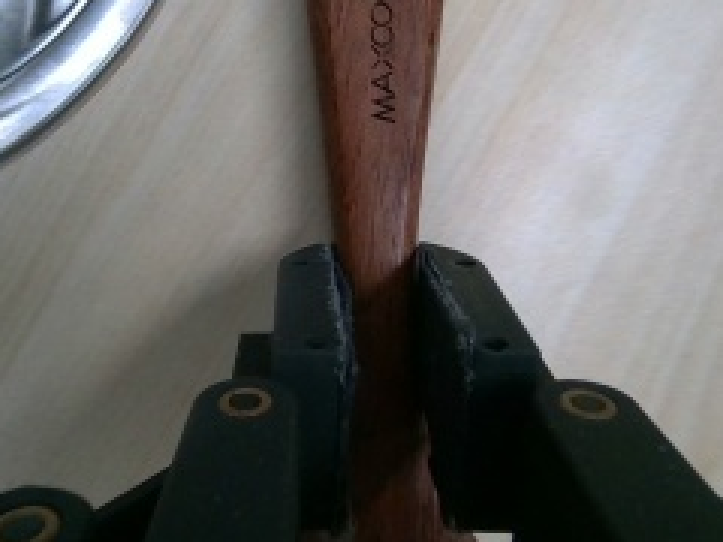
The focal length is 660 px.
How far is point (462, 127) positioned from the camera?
121 mm

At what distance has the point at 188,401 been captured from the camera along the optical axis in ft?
0.37

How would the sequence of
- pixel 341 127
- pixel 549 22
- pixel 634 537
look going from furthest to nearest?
pixel 549 22 > pixel 341 127 > pixel 634 537

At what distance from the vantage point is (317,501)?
0.08 meters

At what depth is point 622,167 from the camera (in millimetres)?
128

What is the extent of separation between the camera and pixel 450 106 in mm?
121

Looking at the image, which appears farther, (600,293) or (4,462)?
(600,293)

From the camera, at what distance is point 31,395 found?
106 millimetres

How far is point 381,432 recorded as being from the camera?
0.10 meters

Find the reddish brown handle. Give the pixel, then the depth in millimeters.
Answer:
[375, 79], 91 millimeters

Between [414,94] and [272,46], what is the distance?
0.115 ft

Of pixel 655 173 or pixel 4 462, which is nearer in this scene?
pixel 4 462

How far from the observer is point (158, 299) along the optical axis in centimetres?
11.0

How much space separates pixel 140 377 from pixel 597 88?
0.10m

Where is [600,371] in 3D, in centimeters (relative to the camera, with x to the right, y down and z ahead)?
(4.5, 1.9, 12.7)

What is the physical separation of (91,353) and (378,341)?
5.0cm

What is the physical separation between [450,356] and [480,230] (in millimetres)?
46

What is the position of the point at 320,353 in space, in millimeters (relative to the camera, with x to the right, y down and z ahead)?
(-5, 9, 73)
